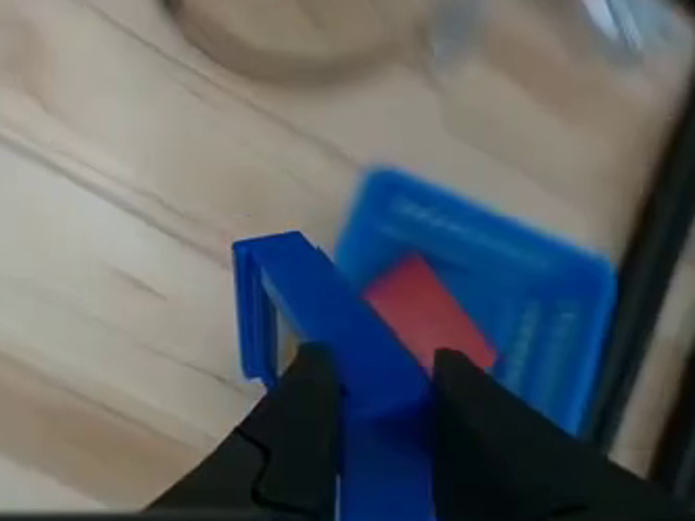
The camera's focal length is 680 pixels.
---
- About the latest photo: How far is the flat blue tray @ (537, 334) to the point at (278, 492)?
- 269mm
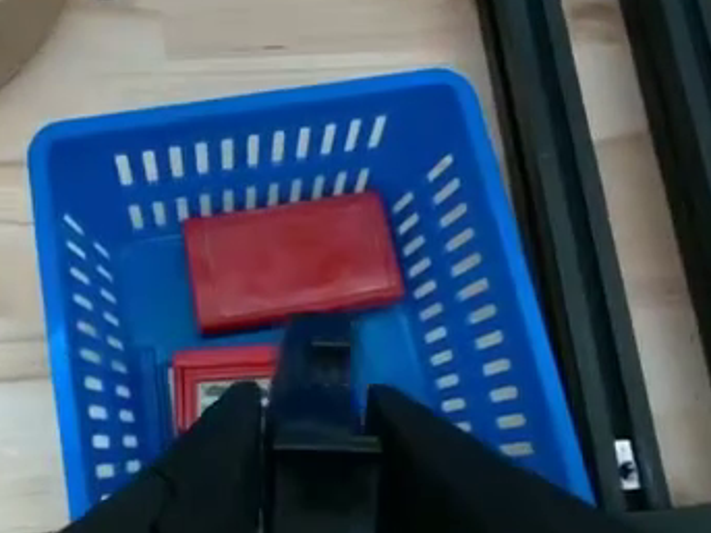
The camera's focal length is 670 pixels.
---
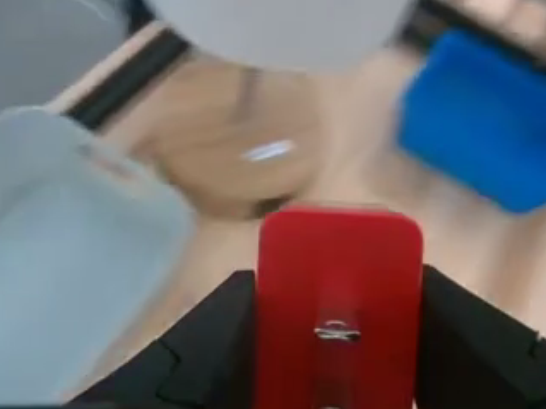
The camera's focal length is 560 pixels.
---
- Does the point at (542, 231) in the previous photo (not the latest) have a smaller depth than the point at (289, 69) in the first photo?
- Yes
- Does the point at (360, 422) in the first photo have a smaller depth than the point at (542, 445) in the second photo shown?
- Yes
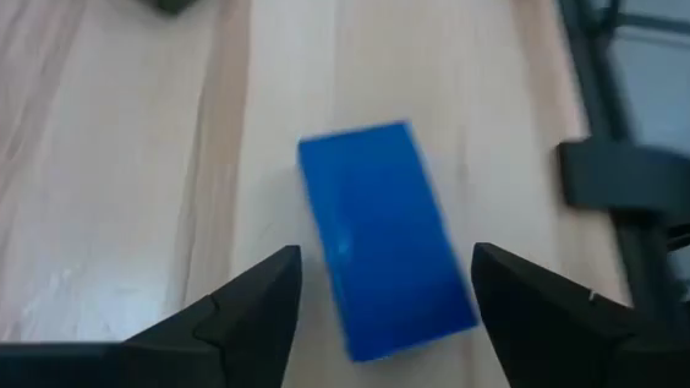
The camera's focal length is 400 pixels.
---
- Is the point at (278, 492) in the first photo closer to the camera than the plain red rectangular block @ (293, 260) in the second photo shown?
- Yes
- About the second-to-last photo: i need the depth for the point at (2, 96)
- 1363mm
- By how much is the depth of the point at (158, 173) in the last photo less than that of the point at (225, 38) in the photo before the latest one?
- 149mm
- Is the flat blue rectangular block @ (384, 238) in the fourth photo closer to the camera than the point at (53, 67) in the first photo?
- Yes
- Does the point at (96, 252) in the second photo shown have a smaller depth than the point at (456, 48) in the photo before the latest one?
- Yes
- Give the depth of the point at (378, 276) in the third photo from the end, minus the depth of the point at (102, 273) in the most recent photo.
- 92mm
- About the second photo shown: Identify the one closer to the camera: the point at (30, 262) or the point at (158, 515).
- The point at (158, 515)
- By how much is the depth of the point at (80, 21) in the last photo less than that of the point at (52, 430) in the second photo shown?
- 48mm
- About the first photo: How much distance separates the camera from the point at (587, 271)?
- 287mm
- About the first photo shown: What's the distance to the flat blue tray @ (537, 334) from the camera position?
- 314mm
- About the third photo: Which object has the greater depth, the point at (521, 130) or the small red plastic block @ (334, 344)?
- The point at (521, 130)
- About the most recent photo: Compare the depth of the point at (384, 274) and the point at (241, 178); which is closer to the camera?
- The point at (384, 274)
